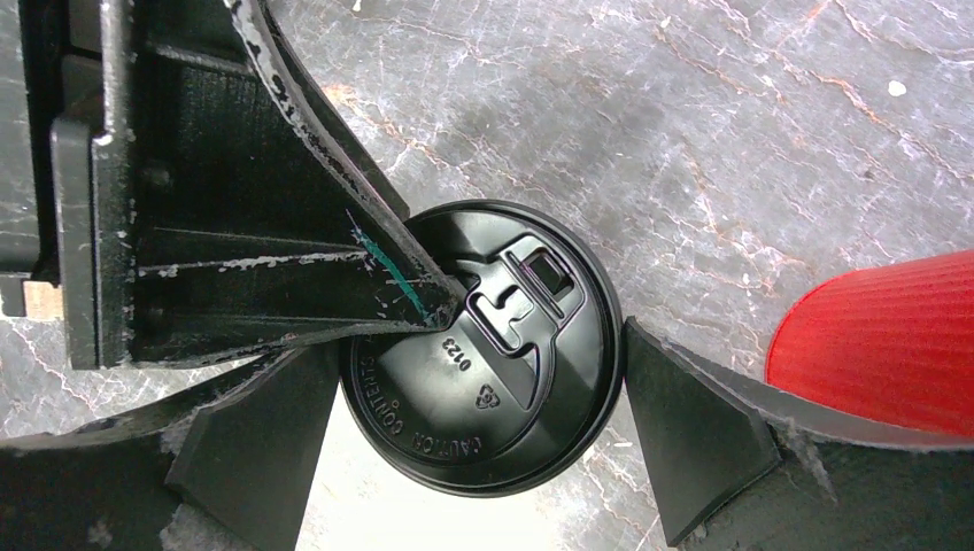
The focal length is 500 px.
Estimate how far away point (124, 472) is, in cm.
6.1
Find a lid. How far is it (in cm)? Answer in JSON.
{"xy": [481, 398], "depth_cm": 13.7}
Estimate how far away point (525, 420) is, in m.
0.134
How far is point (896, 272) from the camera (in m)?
0.174
